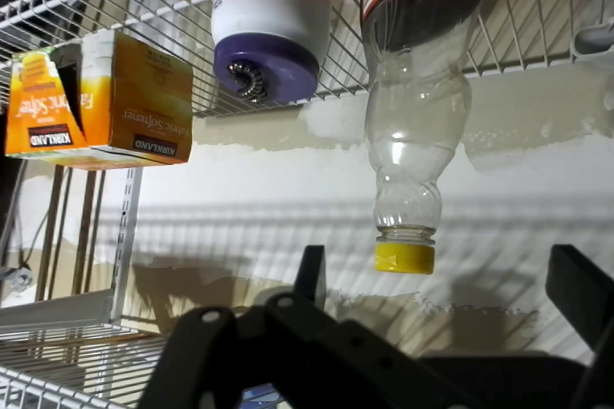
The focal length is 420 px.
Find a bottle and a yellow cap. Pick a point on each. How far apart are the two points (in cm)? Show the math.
Bottle: at (419, 95), depth ≈ 25.8 cm
Yellow cap: at (402, 257), depth ≈ 23.3 cm
Difference across the image ≈ 9.8 cm
Depth difference = 25.8 - 23.3 = 2.5 cm
Distance = √(difference across the image² + depth difference²) = √(9.8² + 2.5²) = 10.1 cm
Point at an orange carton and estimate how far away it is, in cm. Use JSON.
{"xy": [99, 117], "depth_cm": 43.7}
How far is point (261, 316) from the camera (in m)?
0.11
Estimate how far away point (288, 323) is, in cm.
10.5
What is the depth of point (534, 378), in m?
0.09
